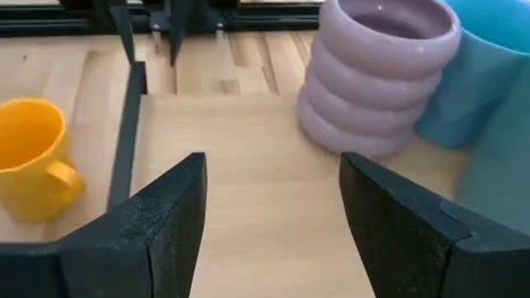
approach-axis distance from the fingertips to the orange mug @ <14, 143> = 22.3 centimeters
Fingers up or down in cam image for the light blue mug @ <508, 26> = up
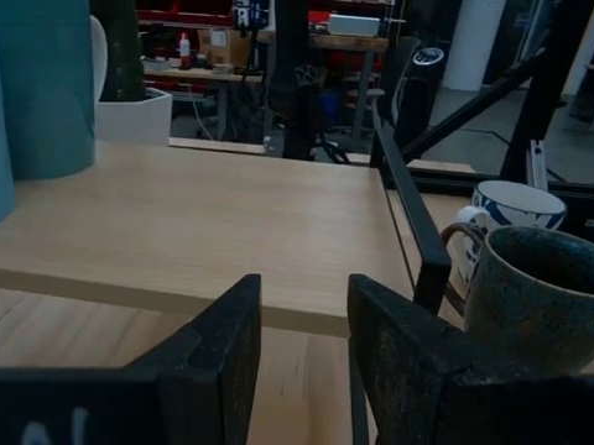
approach-axis distance from the fingertips to the green mug = 13.3 centimeters
